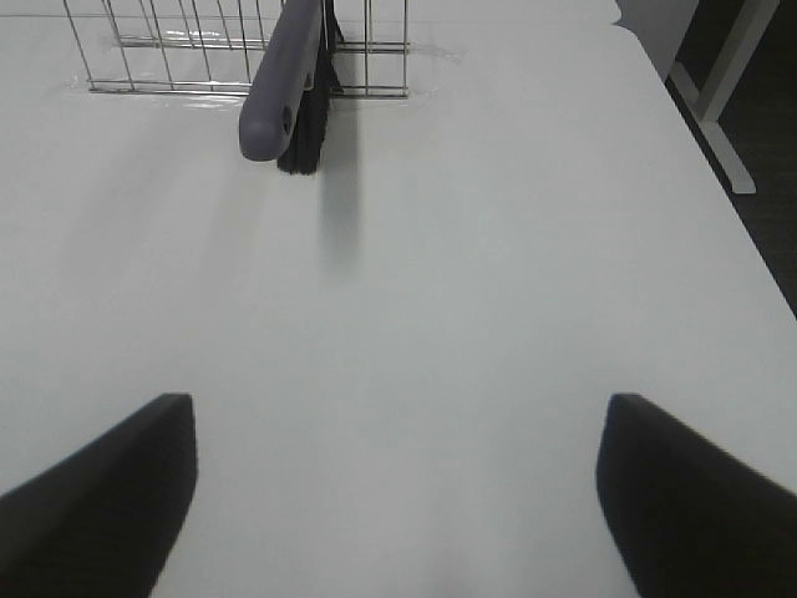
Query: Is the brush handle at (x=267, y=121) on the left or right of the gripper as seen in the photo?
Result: left
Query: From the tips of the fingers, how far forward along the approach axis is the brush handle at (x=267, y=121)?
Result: 0.256 m
